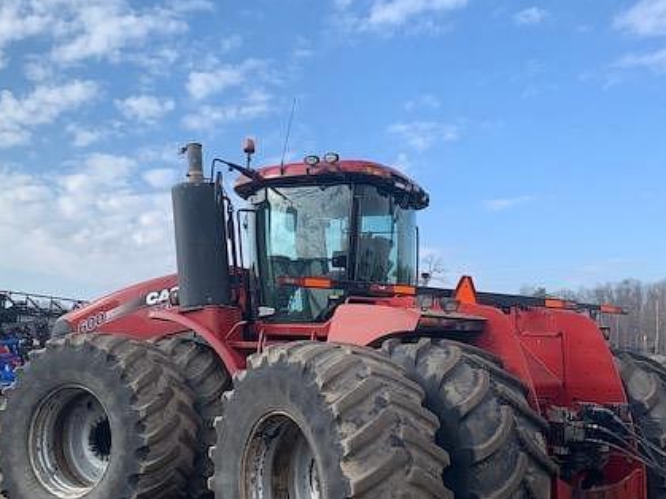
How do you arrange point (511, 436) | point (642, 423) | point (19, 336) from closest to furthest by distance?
point (511, 436) → point (642, 423) → point (19, 336)

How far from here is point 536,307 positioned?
19.5ft

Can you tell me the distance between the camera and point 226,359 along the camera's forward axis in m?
6.40

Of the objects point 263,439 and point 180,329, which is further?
point 180,329

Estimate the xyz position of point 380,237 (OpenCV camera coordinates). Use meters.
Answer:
(0.39, -0.09, 6.74)

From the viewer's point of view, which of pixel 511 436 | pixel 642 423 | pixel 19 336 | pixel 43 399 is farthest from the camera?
pixel 19 336

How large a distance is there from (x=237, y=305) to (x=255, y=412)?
233 centimetres

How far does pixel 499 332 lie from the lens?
5.16 metres

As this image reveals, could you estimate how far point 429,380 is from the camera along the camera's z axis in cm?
441

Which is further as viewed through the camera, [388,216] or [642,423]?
[388,216]

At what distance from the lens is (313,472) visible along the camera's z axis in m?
4.83

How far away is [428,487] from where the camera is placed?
3939 millimetres

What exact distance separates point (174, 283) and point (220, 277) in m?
1.06

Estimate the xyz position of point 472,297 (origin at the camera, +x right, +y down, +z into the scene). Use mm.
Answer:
(935, 327, 5522)

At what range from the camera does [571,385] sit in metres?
5.39

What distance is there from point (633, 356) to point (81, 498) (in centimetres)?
426

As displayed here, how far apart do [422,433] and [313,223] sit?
284cm

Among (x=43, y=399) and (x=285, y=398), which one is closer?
(x=285, y=398)

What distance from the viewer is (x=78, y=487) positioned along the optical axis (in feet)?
21.3

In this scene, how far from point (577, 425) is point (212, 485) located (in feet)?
7.12

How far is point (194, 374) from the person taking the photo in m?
6.58

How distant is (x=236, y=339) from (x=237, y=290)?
1.45 feet

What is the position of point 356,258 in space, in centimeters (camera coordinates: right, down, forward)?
(19, 7, 644)
